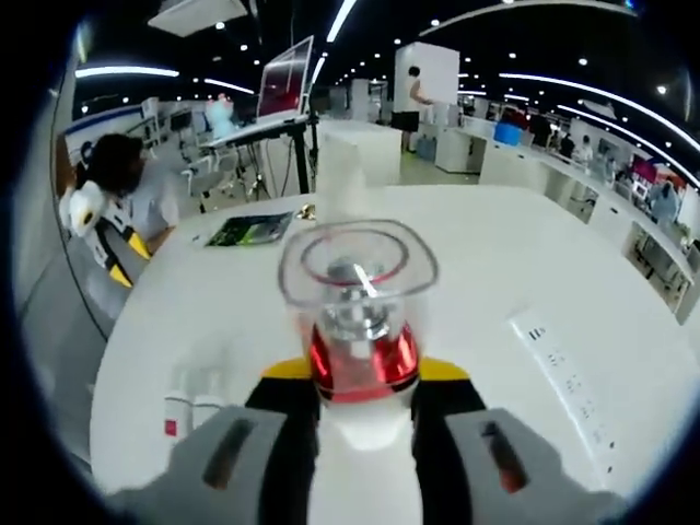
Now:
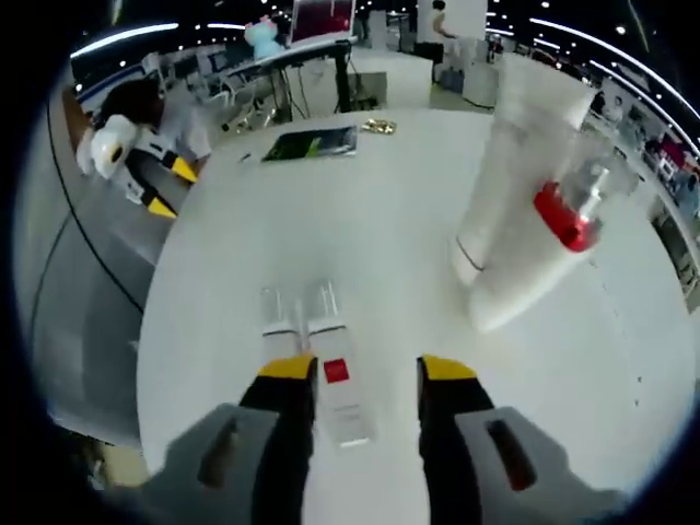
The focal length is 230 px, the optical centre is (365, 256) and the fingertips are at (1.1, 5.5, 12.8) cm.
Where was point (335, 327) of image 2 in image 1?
[209, 404]
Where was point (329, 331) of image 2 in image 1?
[206, 407]
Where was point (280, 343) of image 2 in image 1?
[175, 409]
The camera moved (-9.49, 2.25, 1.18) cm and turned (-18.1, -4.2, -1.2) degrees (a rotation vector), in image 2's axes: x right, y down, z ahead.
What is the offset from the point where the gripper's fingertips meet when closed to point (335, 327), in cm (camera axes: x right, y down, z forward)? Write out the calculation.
Same point in image 1: (209, 404)
Lens distortion: too large to triangulate
Depth ≈ 15.0 cm
Right of the camera ≈ -2.1 cm
Down from the camera ≈ 4.8 cm
From the fingertips = (right, down, depth) - fingertips = (-2.1, 4.8, 15.0) - (1.1, 5.5, 12.8) = (-3.2, -0.7, 2.2) cm
Would the fingertips close on that exact spot? no
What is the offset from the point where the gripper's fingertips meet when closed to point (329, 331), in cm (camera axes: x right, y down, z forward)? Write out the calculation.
Same point in image 1: (206, 407)
Lens distortion: too large to triangulate
Depth ≈ 14.8 cm
Right of the camera ≈ -2.4 cm
Down from the camera ≈ 5.1 cm
From the fingertips = (right, down, depth) - fingertips = (-2.4, 5.1, 14.8) - (1.1, 5.5, 12.8) = (-3.5, -0.4, 2.0) cm
Would the fingertips close on that exact spot? no
